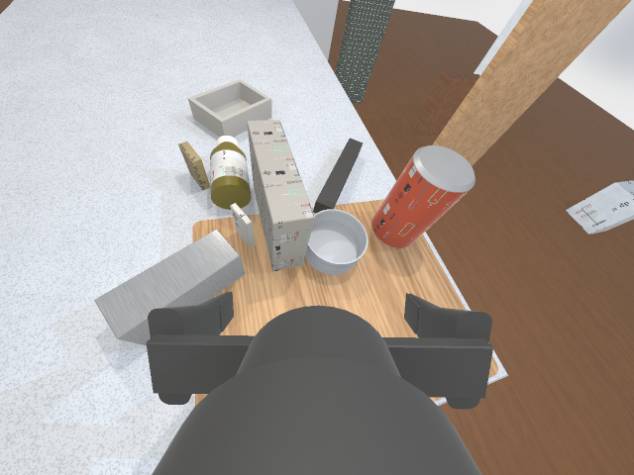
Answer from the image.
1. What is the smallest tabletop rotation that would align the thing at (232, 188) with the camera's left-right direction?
around 76 deg
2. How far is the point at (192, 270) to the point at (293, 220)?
around 10.4 cm
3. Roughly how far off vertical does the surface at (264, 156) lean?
around 90 deg
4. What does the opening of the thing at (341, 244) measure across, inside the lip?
around 7.2 cm
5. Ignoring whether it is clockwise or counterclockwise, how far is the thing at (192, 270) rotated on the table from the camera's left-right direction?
around 45 deg
